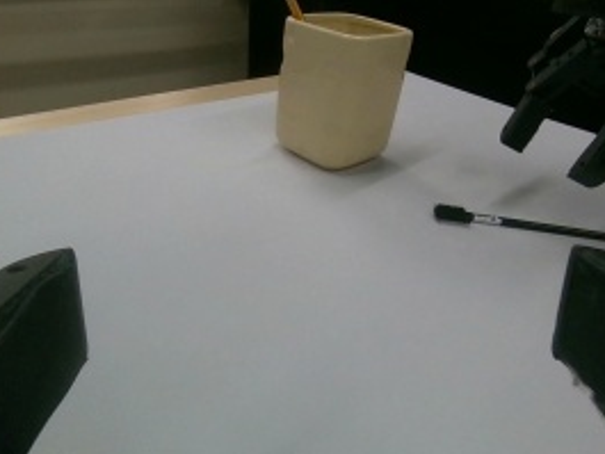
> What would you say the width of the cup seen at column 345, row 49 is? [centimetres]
10
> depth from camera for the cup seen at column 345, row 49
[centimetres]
36
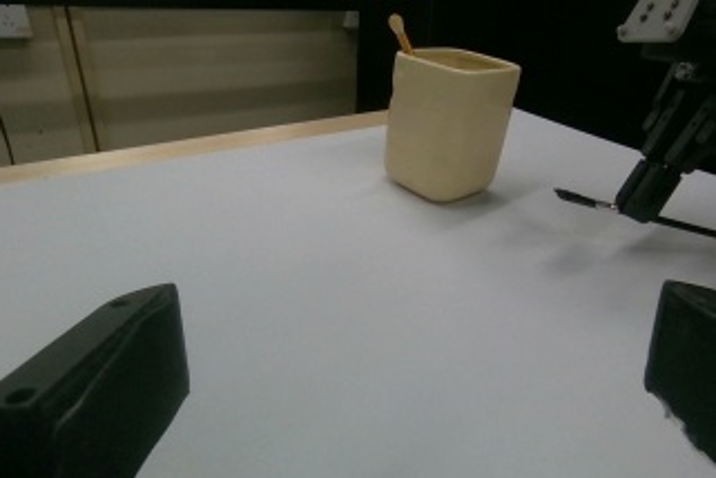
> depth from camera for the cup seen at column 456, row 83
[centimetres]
36
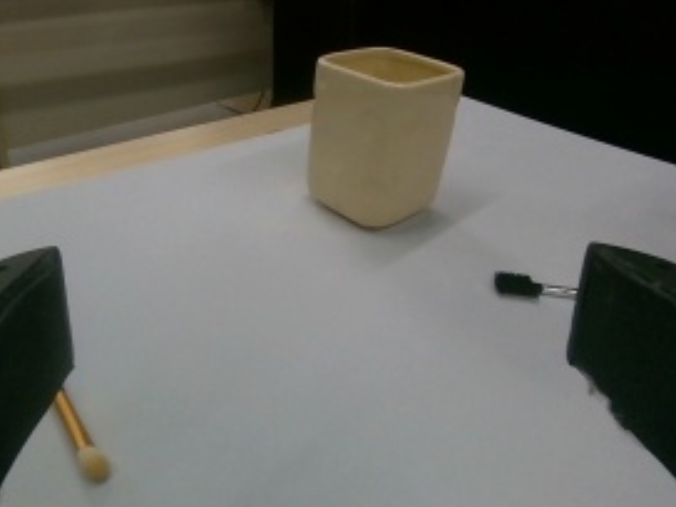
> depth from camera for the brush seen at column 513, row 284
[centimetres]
34
